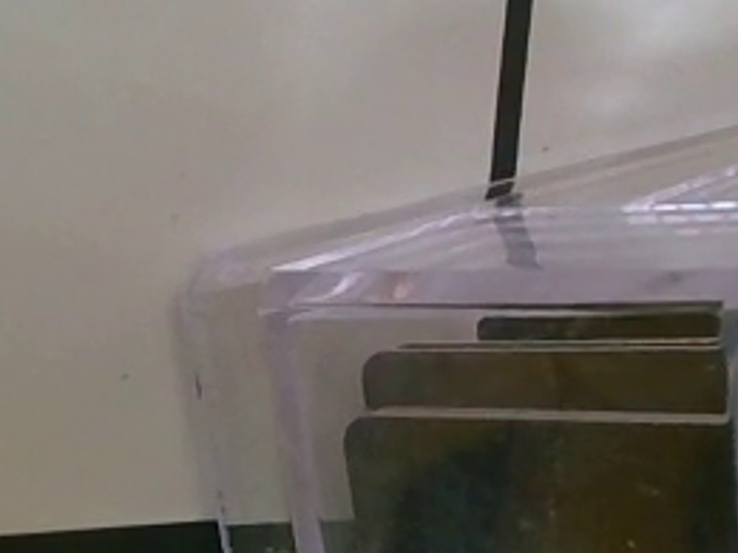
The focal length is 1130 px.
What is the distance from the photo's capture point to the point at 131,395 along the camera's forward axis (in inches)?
3.90

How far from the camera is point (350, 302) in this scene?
0.348ft

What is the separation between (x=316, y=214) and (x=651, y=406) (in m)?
0.042

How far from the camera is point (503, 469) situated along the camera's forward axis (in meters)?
0.089

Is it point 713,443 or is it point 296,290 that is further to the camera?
point 296,290

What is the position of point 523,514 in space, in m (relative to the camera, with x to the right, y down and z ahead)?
(0.012, 0.019, 0.088)

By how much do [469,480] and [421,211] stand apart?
35 mm

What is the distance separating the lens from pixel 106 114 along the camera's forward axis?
0.096 metres

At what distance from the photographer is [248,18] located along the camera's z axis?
0.340ft

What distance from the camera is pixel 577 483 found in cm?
8.4

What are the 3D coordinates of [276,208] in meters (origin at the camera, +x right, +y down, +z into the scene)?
(-0.009, -0.006, 0.107)

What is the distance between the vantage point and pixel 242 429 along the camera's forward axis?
106 mm

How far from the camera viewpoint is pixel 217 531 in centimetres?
10.5

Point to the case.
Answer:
(495, 245)

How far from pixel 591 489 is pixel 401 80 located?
0.050 meters

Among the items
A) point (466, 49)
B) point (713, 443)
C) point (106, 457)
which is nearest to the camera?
point (713, 443)

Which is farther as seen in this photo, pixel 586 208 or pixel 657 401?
pixel 586 208

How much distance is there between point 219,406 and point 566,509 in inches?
1.38
